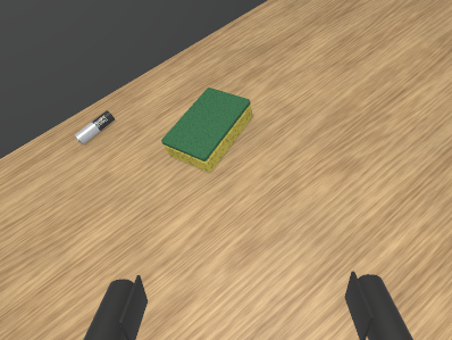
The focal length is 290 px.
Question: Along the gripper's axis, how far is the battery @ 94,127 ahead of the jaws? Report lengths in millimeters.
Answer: 275 millimeters

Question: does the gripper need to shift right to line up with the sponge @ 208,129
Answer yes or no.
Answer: No

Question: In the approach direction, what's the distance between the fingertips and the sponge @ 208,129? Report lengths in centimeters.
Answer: 22.2 centimeters

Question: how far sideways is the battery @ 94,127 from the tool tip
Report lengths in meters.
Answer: Left: 0.182 meters

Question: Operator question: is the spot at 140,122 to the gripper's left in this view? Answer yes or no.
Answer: Yes

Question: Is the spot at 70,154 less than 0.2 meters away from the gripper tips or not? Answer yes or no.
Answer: No

